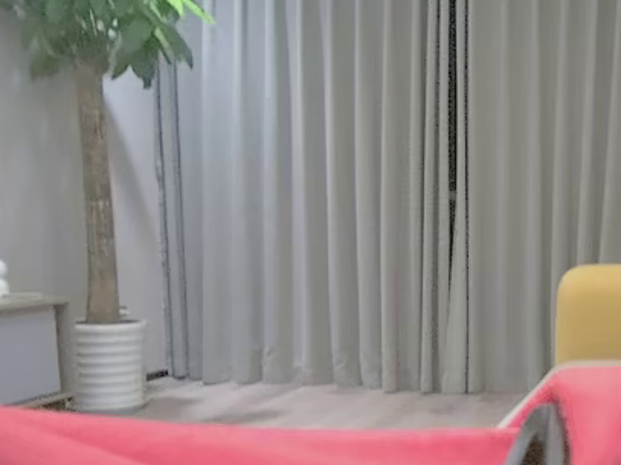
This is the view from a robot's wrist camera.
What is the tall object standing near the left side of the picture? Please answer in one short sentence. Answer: It is a potted plant with a thick trunk and green leaves.
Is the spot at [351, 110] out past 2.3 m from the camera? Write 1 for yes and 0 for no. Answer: 1
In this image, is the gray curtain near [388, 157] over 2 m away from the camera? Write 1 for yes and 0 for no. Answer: 1
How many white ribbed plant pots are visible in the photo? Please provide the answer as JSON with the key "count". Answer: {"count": 1}
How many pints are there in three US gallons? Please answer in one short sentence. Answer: There are 24 US pints in three US gallons.
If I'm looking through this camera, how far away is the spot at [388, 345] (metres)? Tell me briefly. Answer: The spot at [388, 345] lies at roughly 3.65 m from the camera.
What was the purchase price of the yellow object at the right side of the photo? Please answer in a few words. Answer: The photo cannot tell.
